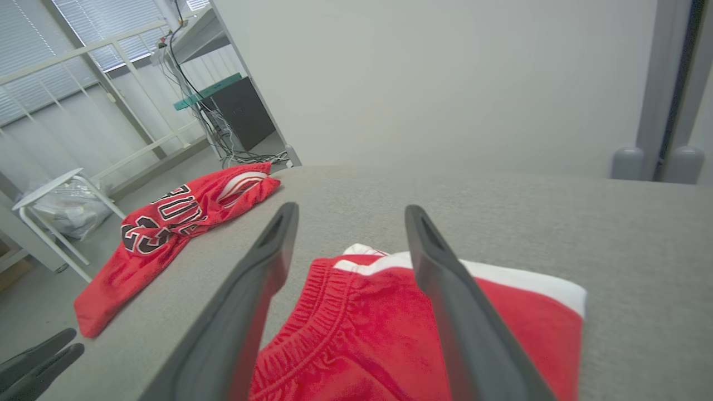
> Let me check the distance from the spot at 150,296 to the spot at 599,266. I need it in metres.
0.455 metres.
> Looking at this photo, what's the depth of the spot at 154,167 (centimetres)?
234.3 centimetres.
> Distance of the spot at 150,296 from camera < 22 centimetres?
No.
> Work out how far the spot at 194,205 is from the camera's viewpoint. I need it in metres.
0.420 metres.
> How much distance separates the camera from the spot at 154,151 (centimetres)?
241.8 centimetres.
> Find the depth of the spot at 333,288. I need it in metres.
0.172 metres.
